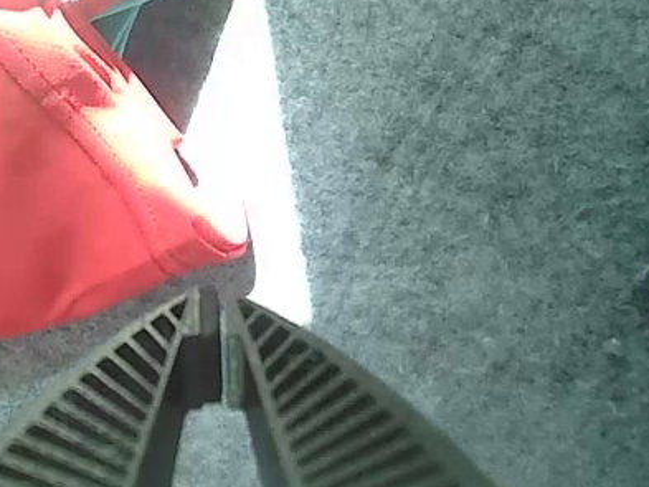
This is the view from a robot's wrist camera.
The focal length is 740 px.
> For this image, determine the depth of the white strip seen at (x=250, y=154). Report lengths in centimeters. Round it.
That's 25 centimeters.
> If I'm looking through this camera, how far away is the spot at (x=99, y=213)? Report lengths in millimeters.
The camera is 210 millimeters from the spot at (x=99, y=213).
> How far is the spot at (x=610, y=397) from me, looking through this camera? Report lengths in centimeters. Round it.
About 27 centimeters from the camera.
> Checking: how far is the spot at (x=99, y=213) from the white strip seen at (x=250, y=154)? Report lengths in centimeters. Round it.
6 centimeters
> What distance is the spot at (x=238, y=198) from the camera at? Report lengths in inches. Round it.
Close to 10 inches.
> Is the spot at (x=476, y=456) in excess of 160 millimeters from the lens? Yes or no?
Yes
